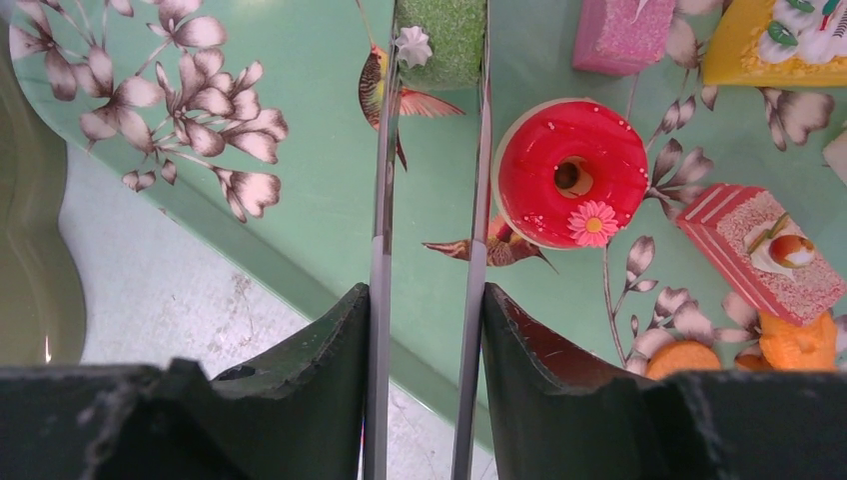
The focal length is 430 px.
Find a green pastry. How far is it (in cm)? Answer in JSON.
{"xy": [439, 40], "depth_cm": 18.0}
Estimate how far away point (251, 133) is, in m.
0.211
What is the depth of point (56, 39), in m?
0.200
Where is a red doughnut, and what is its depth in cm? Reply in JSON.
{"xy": [569, 170], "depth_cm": 20.3}
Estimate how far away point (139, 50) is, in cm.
20.4
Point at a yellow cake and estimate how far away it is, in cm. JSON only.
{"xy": [789, 40], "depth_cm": 16.7}
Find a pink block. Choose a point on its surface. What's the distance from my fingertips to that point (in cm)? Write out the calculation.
Where the fingertips would meet: pixel (425, 292), depth ≈ 14.9 cm
Pink block: pixel (624, 35), depth ≈ 17.2 cm
Ahead = object depth - fingertip depth = 17.2 - 14.9 = 2.3 cm
Right of the fingertips ≈ 8.1 cm
Down from the fingertips ≈ -10.1 cm
Distance = √(ahead² + right² + down²) = √(2.3² + 8.1² + (-10.1)²) = 13.1 cm
